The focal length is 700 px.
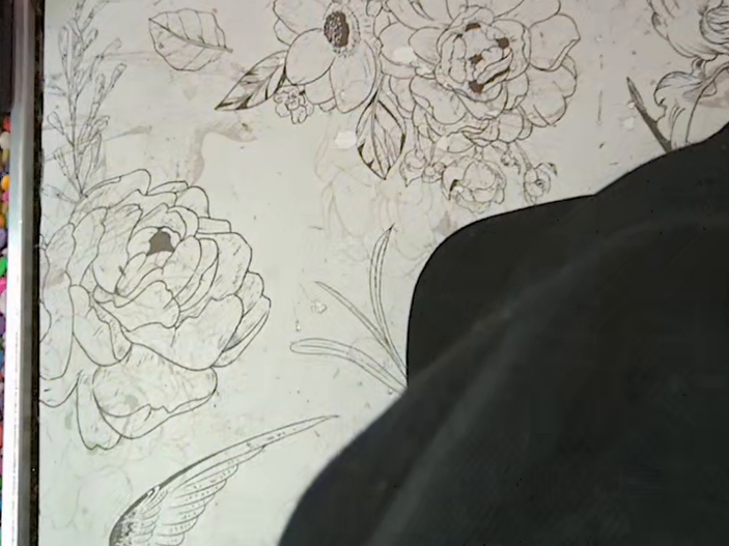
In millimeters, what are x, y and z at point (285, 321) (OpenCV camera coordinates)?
(-43, 22, 362)

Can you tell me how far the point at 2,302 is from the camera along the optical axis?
37.8 centimetres

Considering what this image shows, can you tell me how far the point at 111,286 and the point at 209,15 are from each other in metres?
0.167

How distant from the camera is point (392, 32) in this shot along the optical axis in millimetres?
399

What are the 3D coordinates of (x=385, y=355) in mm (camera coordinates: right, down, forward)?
(8, 37, 353)

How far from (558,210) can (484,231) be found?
37mm

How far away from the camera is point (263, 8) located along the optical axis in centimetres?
41.1

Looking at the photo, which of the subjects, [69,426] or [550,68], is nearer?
[69,426]

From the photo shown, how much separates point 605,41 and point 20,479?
0.377m

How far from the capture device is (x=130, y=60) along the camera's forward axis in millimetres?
410

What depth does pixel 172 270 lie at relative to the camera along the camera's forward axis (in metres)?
0.374

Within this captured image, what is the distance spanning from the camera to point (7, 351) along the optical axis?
37.0cm

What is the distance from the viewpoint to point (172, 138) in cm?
39.4

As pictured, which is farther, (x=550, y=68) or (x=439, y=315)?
(x=550, y=68)

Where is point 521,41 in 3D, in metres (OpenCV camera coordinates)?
(0.084, -0.120, 0.390)

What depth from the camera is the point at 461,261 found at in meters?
0.353

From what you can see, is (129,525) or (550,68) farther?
(550,68)

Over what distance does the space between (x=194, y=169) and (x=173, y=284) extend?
6.3 cm

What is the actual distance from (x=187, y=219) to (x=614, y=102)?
234 mm

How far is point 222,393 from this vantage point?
14.01 inches

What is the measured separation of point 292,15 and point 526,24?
0.133 metres
